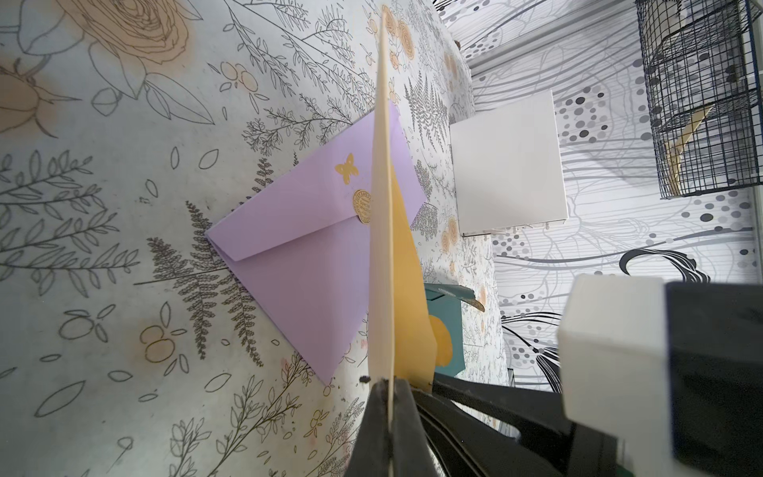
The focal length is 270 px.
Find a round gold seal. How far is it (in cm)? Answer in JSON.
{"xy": [361, 197], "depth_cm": 21.5}
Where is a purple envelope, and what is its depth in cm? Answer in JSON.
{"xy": [292, 242], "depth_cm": 15.6}
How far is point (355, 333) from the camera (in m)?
0.195
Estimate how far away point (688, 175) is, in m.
0.480
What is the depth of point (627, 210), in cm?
56.8
